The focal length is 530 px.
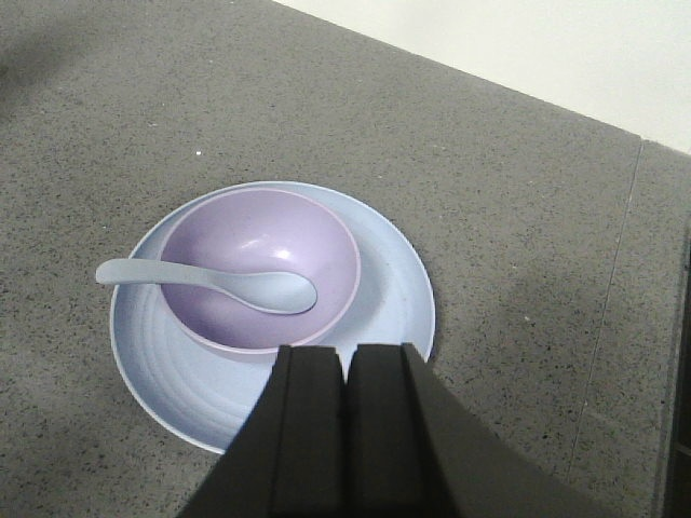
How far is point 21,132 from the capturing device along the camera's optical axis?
49.2cm

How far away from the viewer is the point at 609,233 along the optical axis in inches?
19.33

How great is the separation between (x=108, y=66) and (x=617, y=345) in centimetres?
54.7

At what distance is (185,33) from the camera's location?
620 millimetres

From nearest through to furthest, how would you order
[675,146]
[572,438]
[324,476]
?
[324,476]
[572,438]
[675,146]

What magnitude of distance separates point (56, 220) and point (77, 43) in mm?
256

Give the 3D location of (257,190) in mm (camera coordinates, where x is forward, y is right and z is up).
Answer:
(395, -65, 37)

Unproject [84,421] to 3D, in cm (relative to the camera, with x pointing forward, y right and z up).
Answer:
(33.9, -16.4, -11.3)

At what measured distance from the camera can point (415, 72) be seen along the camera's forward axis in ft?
2.034

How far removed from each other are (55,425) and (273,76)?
401 mm

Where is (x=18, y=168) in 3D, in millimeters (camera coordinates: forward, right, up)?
(464, -280, 62)

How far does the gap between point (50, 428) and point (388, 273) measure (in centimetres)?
24.7

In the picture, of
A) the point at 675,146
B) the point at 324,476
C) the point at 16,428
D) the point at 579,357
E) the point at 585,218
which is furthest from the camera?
the point at 675,146

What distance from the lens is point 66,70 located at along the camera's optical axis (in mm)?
554

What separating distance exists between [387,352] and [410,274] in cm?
30.3

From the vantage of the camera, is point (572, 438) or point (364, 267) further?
point (364, 267)

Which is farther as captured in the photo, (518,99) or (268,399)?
(518,99)

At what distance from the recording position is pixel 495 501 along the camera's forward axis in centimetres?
6.5

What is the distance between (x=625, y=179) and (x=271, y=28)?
42.9cm

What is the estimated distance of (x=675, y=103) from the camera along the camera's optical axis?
0.549 meters

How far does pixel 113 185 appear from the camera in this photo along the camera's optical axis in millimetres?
464

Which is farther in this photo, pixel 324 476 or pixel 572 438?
pixel 572 438

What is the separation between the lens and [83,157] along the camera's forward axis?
48.1 centimetres
